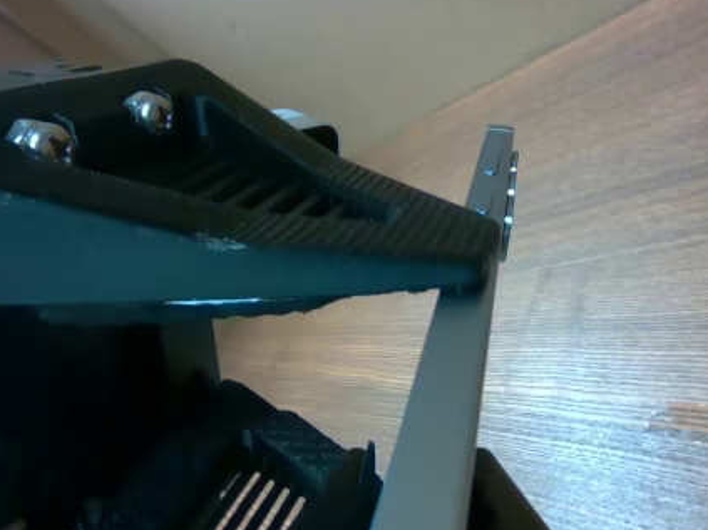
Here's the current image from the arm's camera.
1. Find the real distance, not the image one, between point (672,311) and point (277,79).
661 millimeters
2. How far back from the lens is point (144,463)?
133 millimeters
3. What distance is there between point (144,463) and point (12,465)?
34 millimeters
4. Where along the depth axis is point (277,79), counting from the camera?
792 millimeters
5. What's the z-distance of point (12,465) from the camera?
104 millimeters
